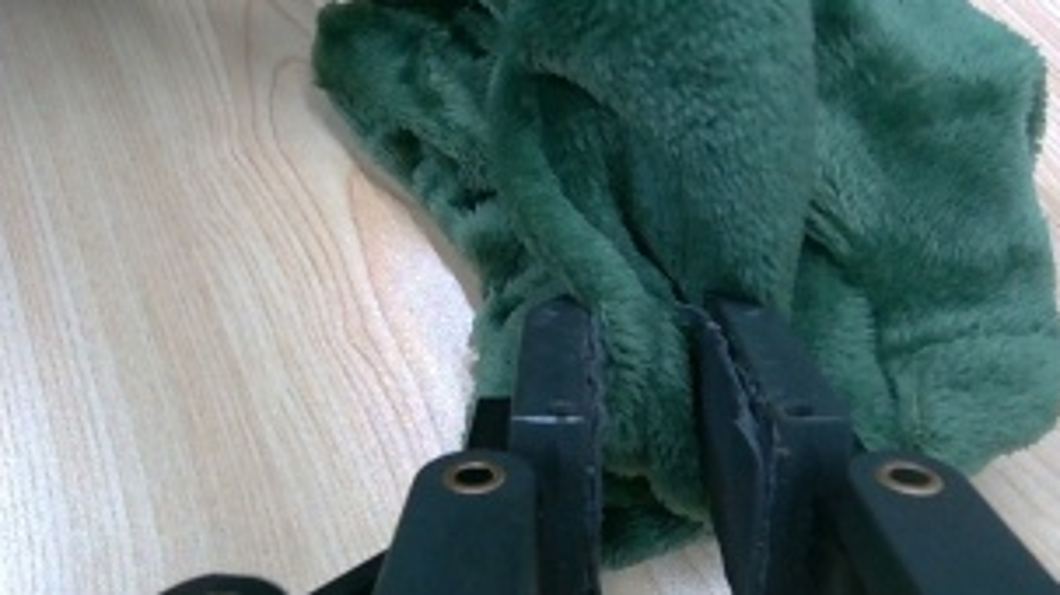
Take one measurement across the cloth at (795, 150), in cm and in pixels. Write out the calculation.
Actual size ≈ 10.8 cm
Endpoints: (457, 242), (1045, 82)
Size in the image = sqrt((1045 - 457)^2 + (242 - 82)^2) = 609 px
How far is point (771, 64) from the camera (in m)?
0.095
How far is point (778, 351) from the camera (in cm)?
8.5
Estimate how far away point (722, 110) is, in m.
0.095
